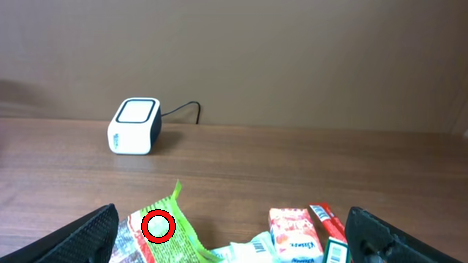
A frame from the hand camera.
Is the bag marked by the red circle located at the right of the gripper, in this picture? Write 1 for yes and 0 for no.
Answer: 0
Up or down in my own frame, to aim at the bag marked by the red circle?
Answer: down
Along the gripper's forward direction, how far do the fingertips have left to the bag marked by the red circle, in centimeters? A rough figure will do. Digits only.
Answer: 11
